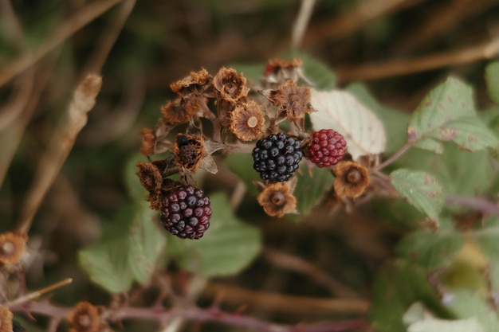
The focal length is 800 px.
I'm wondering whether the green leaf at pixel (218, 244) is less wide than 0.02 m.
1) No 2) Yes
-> 1) No
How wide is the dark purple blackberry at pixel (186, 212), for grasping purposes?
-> 0.015 m
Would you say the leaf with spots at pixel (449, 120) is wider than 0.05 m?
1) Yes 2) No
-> 2) No
